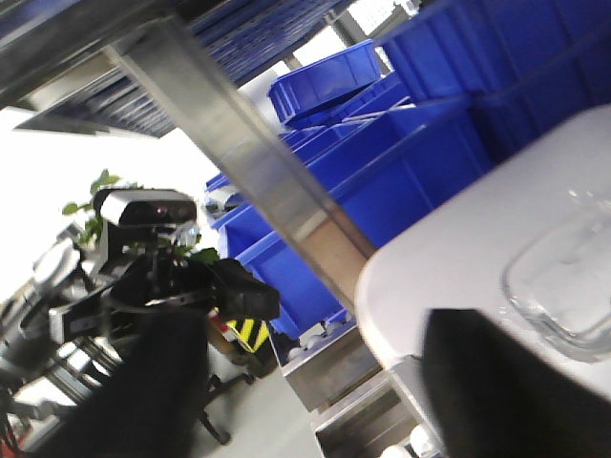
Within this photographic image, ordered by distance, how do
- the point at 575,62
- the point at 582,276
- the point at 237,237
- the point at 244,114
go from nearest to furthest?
the point at 582,276 < the point at 244,114 < the point at 575,62 < the point at 237,237

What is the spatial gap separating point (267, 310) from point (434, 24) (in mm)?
523

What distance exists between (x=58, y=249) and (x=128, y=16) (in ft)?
0.672

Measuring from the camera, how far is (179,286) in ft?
1.223

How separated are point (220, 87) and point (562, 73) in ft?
1.583

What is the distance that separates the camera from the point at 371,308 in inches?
16.76

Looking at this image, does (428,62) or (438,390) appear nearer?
(438,390)

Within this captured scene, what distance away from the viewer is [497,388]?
82 mm

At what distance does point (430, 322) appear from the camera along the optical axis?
0.347 ft

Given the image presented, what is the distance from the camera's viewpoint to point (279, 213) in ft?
1.626

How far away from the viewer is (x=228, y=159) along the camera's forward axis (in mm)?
451

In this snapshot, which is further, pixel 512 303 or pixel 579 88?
pixel 579 88

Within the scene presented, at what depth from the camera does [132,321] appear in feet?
1.127

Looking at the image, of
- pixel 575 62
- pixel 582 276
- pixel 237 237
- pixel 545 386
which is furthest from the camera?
pixel 237 237

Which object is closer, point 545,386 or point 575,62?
point 545,386

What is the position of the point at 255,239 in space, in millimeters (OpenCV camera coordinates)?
(-110, 59, 1041)

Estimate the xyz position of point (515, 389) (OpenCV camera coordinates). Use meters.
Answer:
(0.035, 0.030, 0.080)

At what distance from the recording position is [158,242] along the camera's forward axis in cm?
38.3

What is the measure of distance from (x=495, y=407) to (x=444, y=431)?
0.060ft

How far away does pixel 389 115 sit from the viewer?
94.5 cm

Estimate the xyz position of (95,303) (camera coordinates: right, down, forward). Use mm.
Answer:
(-150, 65, 341)
